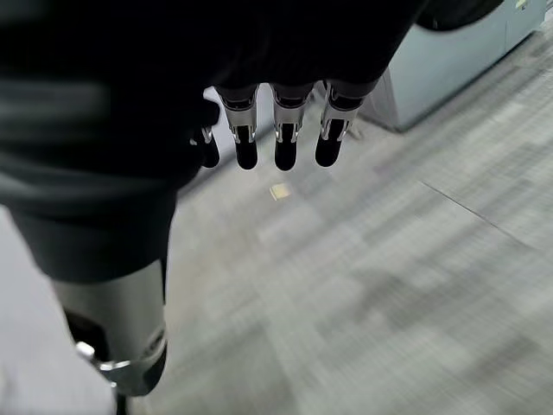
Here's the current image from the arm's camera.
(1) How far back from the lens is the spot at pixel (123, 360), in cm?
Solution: 7.6 centimeters
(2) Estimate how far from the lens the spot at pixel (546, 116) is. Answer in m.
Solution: 0.659 meters
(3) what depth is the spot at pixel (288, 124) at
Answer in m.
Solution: 0.149 meters
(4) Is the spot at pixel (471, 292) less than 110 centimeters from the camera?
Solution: yes
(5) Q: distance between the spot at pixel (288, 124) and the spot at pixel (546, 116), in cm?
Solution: 88.0 centimeters
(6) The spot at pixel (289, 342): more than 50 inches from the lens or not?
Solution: no
